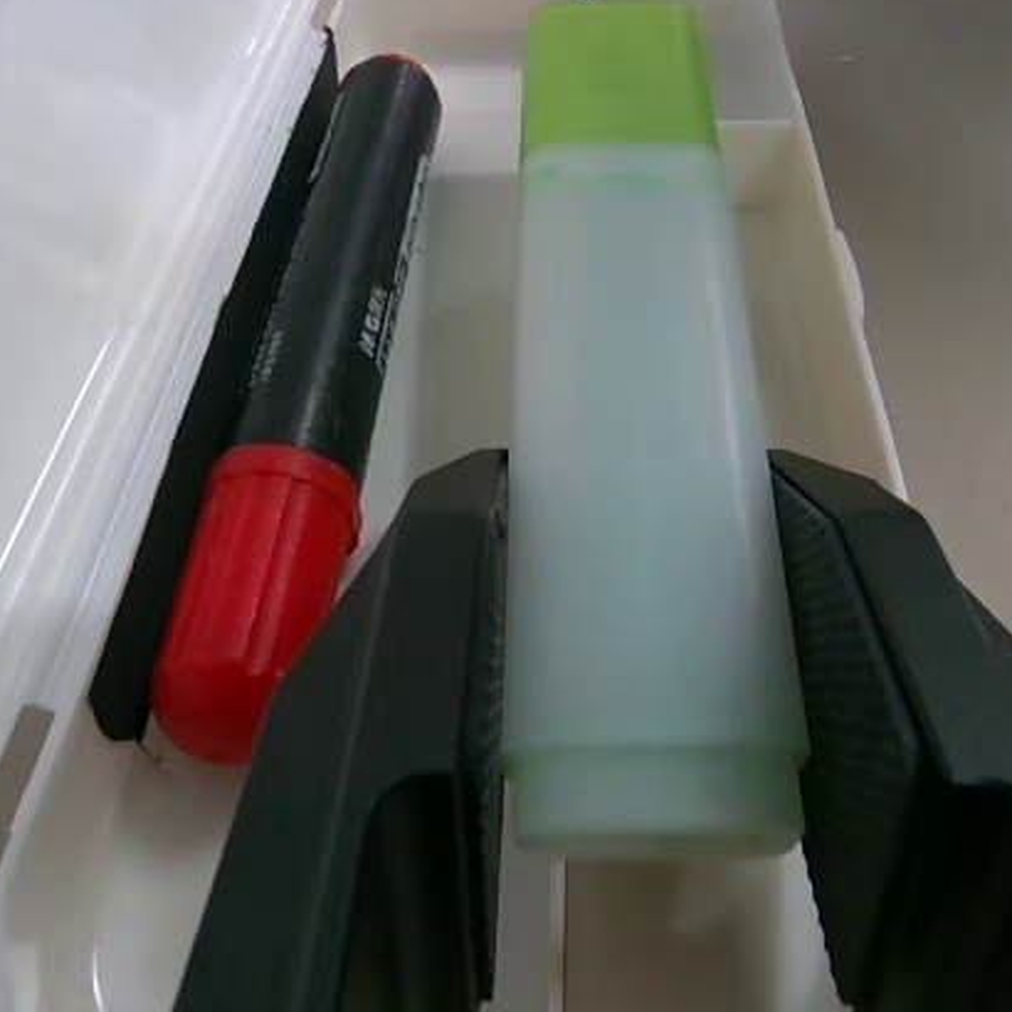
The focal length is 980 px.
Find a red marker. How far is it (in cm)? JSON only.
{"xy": [280, 512], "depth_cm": 11.2}
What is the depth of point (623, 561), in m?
0.08
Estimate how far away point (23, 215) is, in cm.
11.1
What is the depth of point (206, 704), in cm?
10.1
